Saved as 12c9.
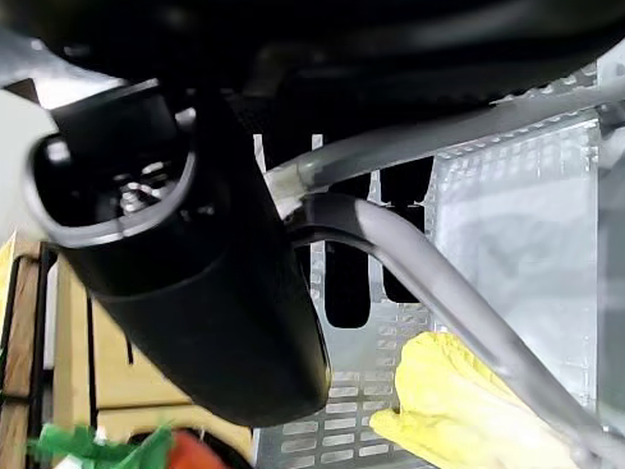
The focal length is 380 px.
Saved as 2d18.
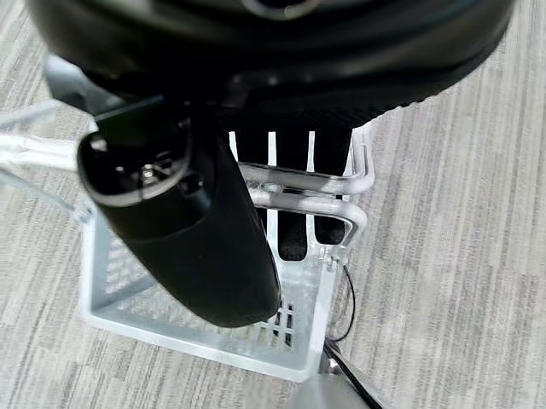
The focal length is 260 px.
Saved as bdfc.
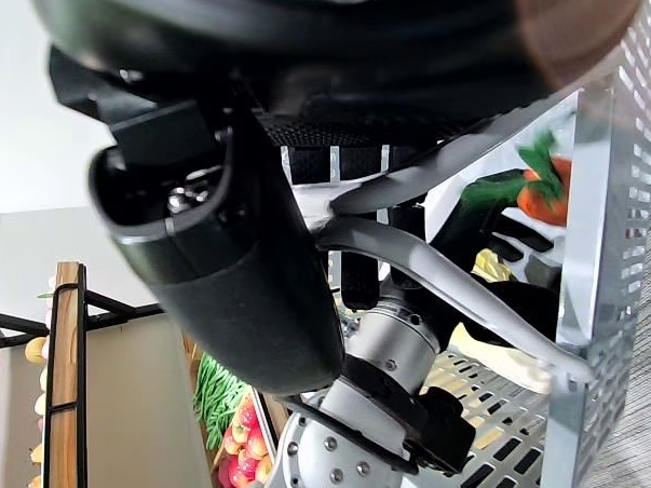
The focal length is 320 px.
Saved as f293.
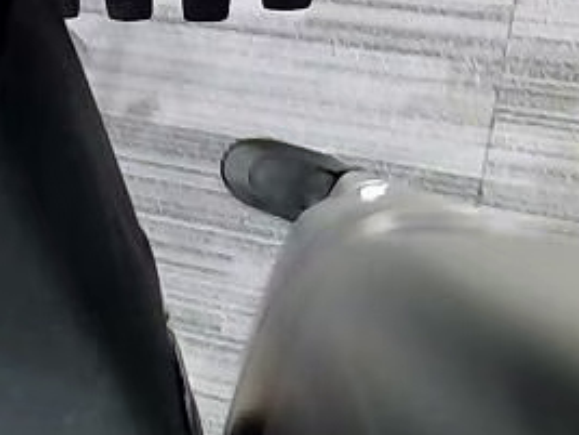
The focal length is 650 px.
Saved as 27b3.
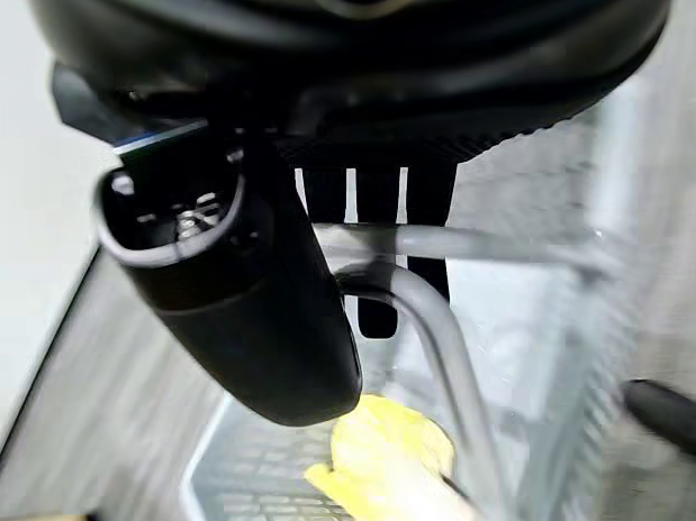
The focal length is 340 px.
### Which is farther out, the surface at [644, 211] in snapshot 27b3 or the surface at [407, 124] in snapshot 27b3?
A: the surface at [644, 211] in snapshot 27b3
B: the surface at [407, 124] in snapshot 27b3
A

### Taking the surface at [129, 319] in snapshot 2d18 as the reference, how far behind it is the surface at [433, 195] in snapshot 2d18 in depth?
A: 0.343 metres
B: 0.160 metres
A

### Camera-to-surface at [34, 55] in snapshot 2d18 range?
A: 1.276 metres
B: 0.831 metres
B

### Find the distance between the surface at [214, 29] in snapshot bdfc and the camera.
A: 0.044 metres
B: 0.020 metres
A

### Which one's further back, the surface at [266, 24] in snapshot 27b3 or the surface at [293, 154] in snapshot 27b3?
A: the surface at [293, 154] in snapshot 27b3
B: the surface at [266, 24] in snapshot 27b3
A

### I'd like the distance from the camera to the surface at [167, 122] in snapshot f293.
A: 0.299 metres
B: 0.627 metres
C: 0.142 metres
B

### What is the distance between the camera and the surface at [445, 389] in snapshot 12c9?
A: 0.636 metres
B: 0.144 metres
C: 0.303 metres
C

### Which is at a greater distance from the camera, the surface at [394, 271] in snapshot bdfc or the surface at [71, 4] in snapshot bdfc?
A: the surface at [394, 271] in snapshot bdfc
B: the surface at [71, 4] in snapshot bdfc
A

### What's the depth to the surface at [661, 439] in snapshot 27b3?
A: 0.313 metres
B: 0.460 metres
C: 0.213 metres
B

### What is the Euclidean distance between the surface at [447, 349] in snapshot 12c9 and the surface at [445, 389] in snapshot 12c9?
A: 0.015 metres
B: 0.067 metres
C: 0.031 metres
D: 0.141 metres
C

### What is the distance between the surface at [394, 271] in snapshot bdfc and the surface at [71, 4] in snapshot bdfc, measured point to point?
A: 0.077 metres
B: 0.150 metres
B

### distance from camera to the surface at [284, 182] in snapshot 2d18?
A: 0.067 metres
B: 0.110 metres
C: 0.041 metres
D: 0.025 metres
B

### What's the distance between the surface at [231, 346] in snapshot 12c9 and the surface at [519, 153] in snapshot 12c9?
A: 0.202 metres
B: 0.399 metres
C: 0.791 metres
B

